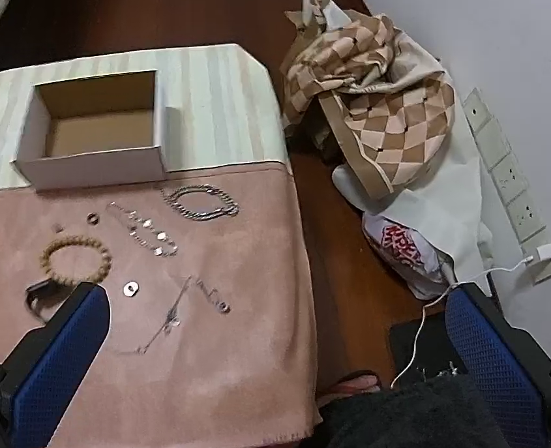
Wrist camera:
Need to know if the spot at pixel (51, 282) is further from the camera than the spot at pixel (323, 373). No
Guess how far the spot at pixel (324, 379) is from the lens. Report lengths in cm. 80.7
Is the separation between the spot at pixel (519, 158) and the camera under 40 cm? No
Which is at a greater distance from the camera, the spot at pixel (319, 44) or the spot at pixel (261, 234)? spot at pixel (319, 44)
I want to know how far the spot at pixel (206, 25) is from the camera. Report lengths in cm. 121.3
